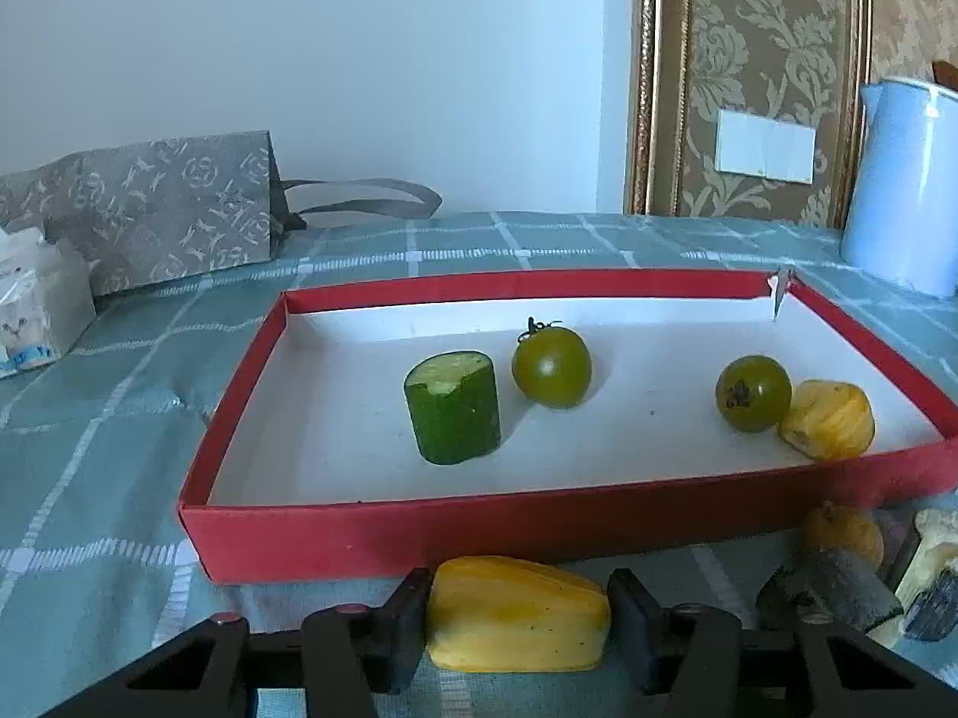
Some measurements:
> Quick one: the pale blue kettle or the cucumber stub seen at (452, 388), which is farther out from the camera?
The pale blue kettle
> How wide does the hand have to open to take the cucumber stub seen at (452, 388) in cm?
Approximately 3.3 cm
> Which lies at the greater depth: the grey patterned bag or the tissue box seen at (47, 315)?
The grey patterned bag
